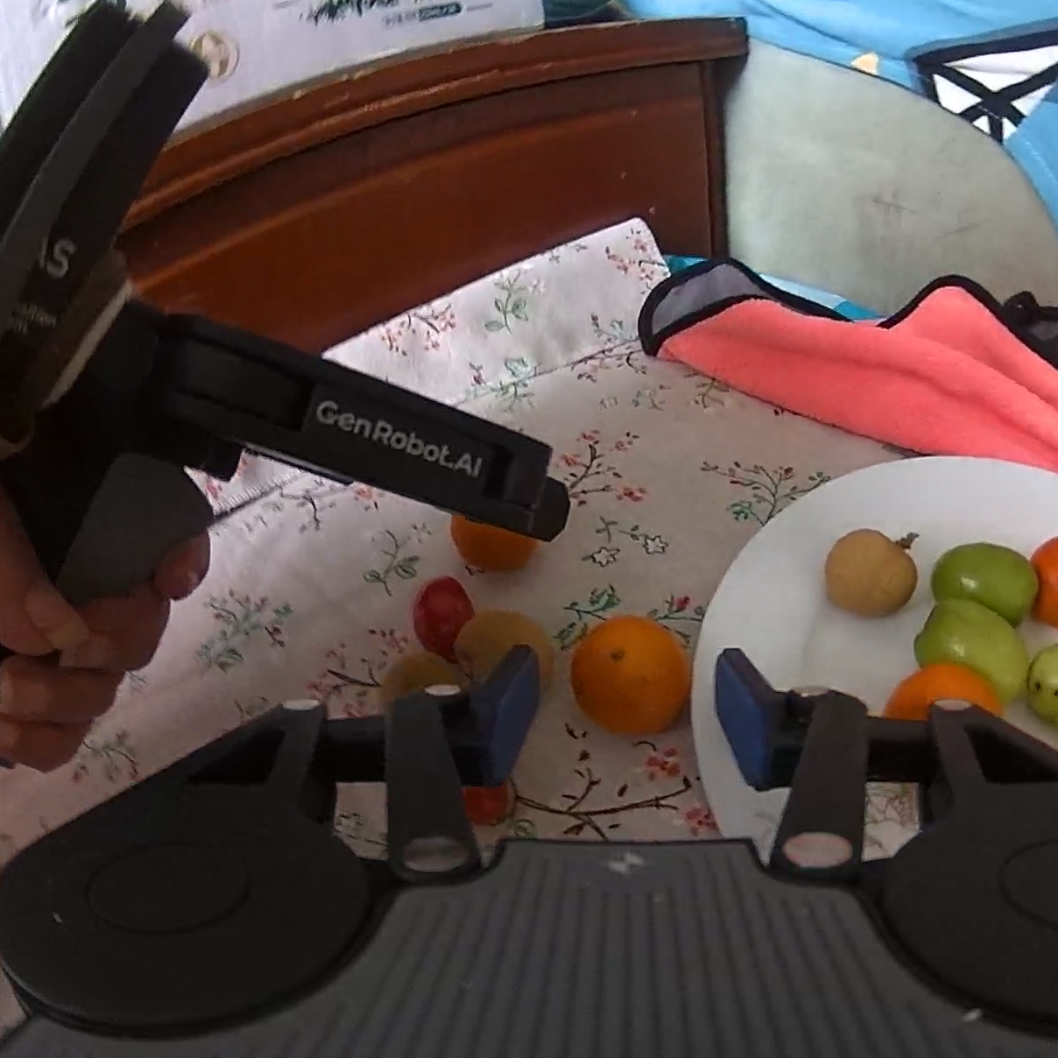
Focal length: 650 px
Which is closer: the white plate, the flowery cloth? The white plate.
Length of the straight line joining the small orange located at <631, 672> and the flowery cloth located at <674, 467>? 12.0 centimetres.
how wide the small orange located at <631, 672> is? 3.3 centimetres.
